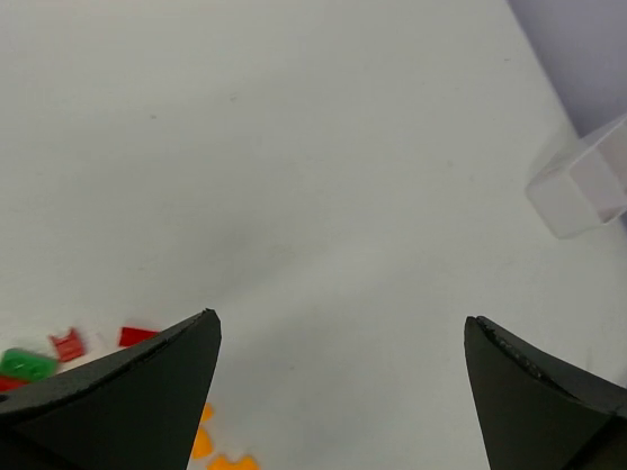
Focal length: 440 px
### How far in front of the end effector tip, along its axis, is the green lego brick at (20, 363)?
approximately 5.9 cm

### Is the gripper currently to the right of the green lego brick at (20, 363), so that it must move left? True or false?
true

